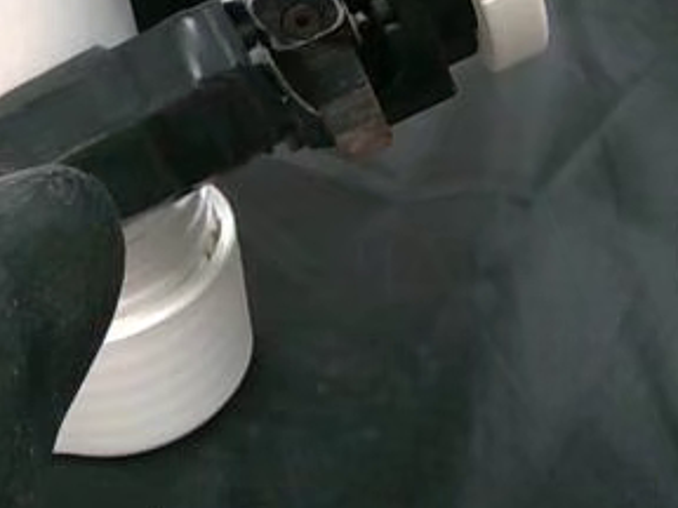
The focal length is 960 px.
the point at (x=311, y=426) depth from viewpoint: 25 centimeters
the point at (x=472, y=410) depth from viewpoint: 25 centimeters
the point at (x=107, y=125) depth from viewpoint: 13 centimeters
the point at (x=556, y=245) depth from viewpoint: 29 centimeters
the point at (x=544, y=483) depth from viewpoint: 23 centimeters
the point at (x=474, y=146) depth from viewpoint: 33 centimeters
